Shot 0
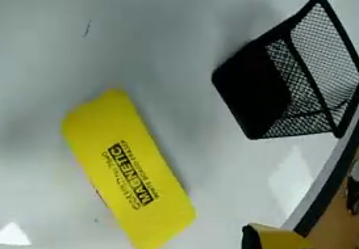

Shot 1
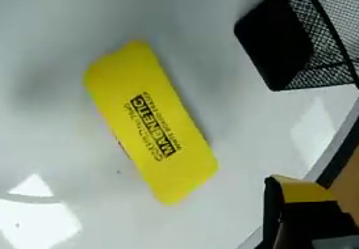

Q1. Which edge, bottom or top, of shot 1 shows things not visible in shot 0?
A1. bottom

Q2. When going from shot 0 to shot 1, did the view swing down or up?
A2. down

